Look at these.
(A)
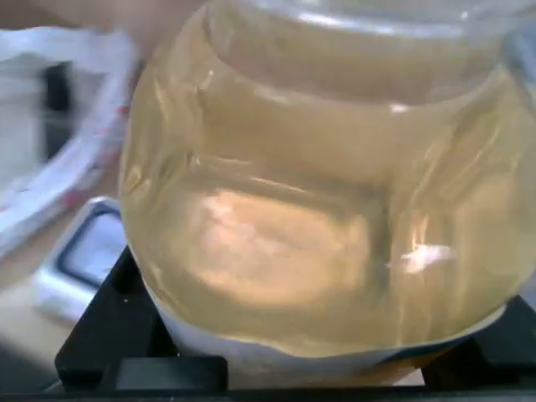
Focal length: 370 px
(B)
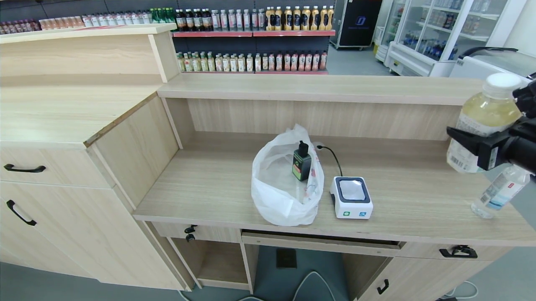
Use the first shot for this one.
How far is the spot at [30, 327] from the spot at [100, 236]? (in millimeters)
~114 millimetres.
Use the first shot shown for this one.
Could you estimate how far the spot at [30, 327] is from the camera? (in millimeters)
~362 millimetres.
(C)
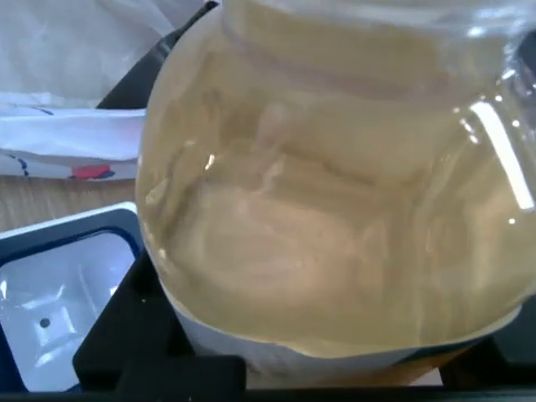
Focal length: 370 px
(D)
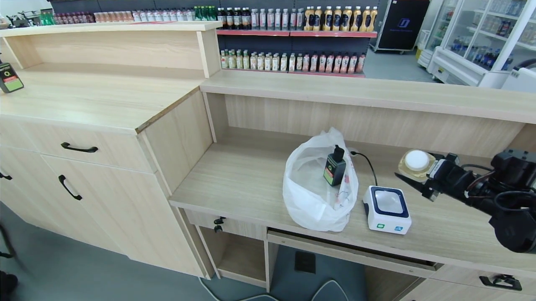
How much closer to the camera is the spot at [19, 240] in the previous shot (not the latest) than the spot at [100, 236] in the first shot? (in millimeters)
202 millimetres.
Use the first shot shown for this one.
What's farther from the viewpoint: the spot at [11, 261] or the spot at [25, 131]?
The spot at [25, 131].
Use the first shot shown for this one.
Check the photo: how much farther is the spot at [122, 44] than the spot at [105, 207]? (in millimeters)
~112 millimetres.
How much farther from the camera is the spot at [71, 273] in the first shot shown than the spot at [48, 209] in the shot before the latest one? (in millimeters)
99 millimetres.
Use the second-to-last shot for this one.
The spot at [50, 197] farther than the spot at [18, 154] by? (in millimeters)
~40 millimetres.
